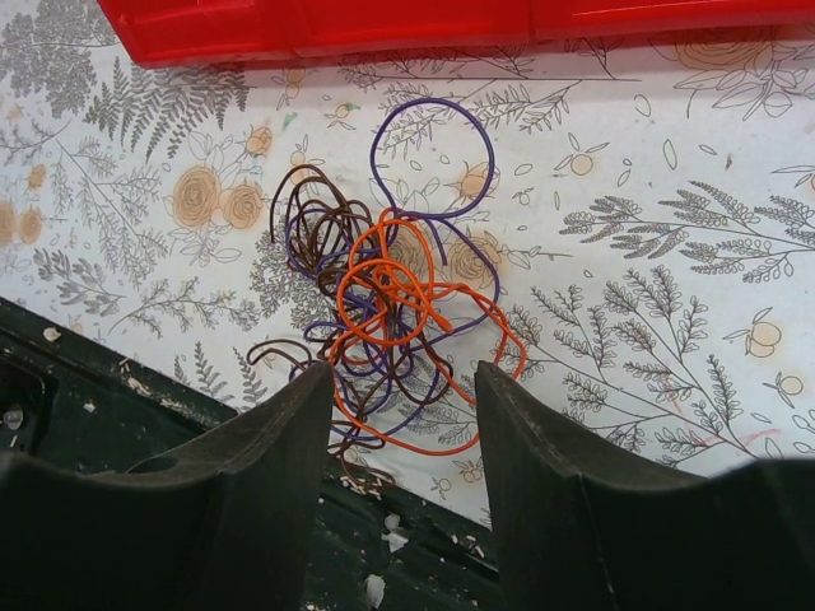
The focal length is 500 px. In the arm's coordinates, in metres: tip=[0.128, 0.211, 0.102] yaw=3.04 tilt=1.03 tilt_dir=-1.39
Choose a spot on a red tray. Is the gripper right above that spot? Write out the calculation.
Red tray: at (162, 32)
Where the gripper would land: (489, 370)
Error right in the image ≈ -0.171 m
Error up in the image ≈ 0.189 m
Image right, in the arm's axes = (cos(yaw), sin(yaw)) = (cos(3.04), sin(3.04)) = (-0.995, 0.101)
Image up, in the arm's axes = (-sin(yaw), cos(yaw)) = (-0.101, -0.995)
Move = error right × image right + error up × image up = -0.171 × (-0.995, 0.101) + 0.189 × (-0.101, -0.995) = (0.151, -0.205) m
New position = tip + move = (0.128, 0.211) + (0.151, -0.205) = (0.279, 0.006) m
Distance to move = √(0.151² + (-0.205)²) = 0.255 m
Lined up (within 0.02 m)? 0.255 ≥ 0.02, so no
